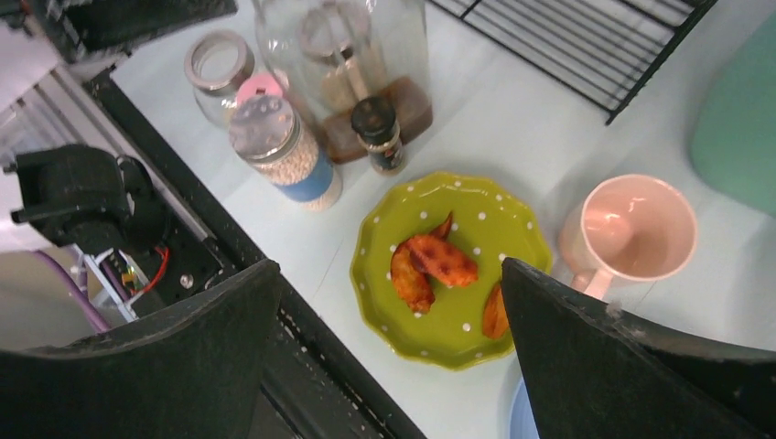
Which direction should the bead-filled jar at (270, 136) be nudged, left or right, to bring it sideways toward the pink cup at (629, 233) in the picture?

right

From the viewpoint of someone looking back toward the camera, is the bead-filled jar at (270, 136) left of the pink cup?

no

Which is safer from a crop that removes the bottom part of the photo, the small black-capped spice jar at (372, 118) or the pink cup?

the small black-capped spice jar

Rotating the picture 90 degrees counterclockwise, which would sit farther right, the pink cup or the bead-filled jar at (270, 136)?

the pink cup

